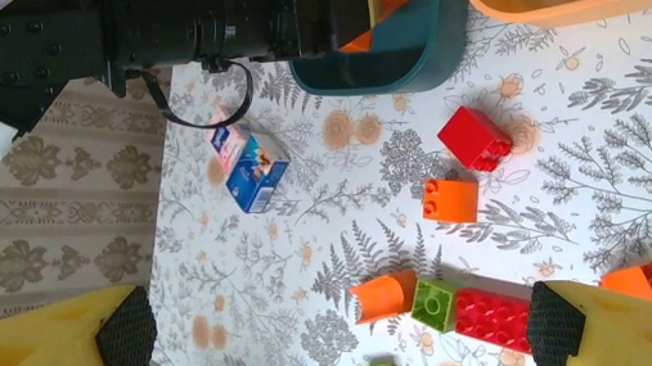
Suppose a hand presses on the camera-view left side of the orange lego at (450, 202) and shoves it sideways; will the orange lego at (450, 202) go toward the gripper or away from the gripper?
away from the gripper

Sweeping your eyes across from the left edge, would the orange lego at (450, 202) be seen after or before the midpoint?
after

